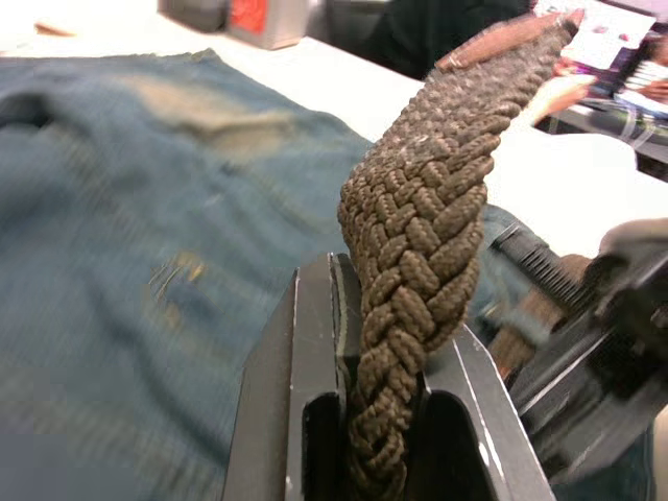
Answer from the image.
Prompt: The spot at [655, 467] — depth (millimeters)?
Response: 174 mm

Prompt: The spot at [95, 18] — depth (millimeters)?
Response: 444 mm

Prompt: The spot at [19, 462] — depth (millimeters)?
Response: 122 mm

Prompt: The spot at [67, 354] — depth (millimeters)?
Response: 152 mm

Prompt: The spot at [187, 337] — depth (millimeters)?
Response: 169 mm

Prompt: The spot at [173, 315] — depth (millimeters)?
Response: 176 mm

